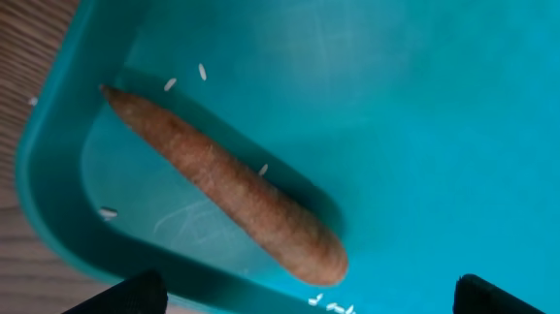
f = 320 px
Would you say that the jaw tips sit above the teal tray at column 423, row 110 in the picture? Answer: No.
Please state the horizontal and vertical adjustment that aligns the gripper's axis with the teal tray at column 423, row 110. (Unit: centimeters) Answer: It's 5.5 cm right and 3.3 cm up.
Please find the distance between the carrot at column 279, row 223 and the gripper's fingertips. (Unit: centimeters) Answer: 4.2 cm.
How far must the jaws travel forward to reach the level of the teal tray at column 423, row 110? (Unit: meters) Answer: About 0.081 m.
